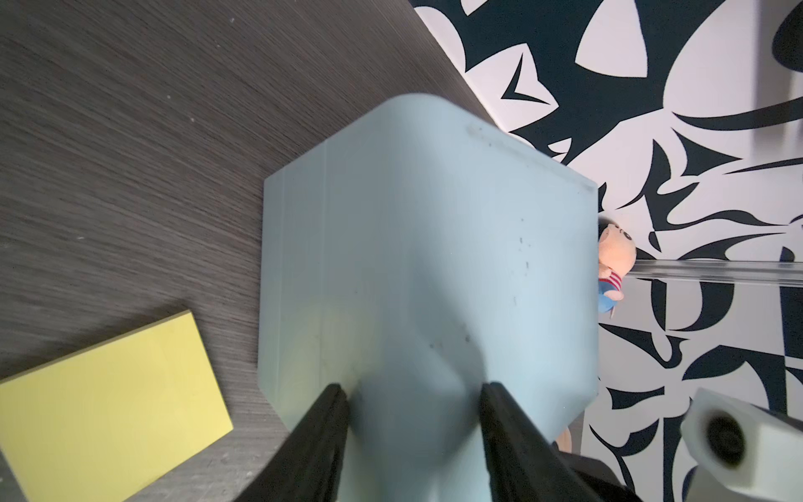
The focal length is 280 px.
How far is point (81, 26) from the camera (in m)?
0.146
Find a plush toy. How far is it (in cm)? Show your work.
Pixel: (617, 246)
Opposite edges: (616, 303), (617, 225)
Size in the image = sqrt((617 - 616)^2 + (303 - 225)^2) = 78 px
True size ≈ 14.5 cm
Distance from the camera = focal length * true size / size in the image = 280 * 14.5 / 78 = 52.1 cm
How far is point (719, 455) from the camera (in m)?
0.124
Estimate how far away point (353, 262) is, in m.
0.090
